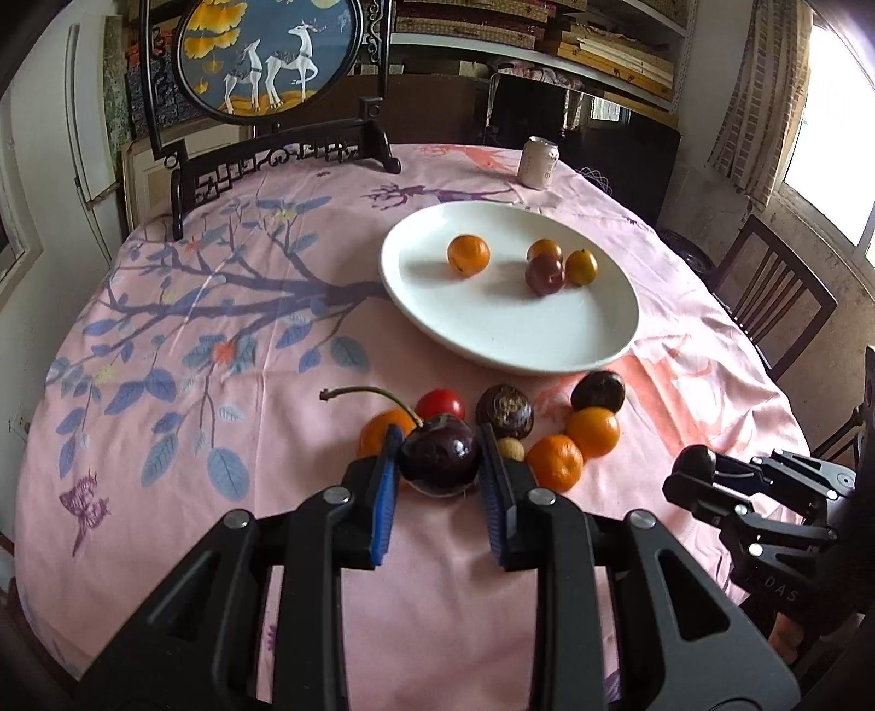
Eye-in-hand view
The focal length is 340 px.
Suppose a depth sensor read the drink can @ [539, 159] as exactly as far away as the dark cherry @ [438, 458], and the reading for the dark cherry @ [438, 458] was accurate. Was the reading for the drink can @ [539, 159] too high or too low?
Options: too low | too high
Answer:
too low
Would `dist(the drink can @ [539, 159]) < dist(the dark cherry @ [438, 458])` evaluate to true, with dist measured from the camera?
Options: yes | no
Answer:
no
